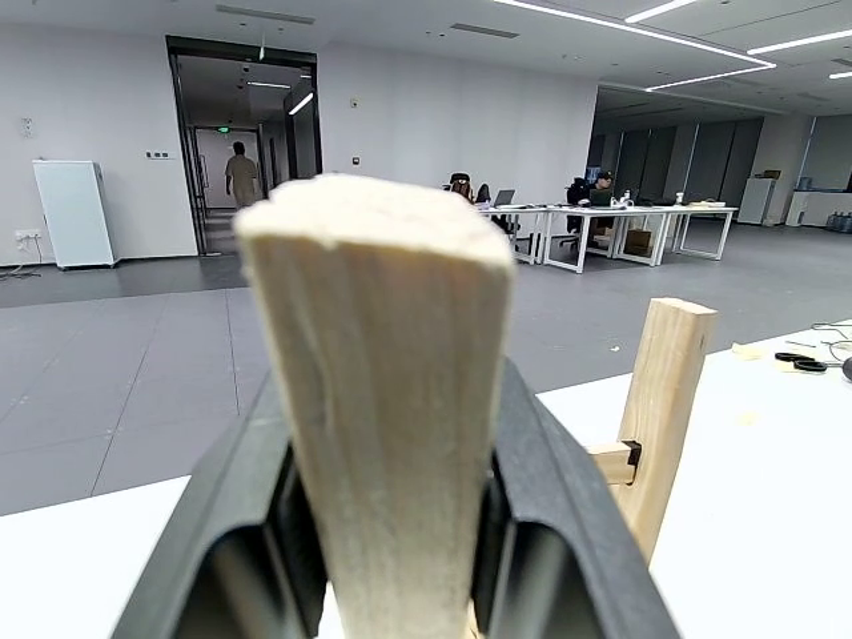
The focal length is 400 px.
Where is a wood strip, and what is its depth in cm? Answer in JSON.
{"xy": [380, 278], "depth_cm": 4.8}
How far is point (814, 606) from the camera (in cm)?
31.1
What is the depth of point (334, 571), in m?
0.07
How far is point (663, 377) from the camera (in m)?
0.24
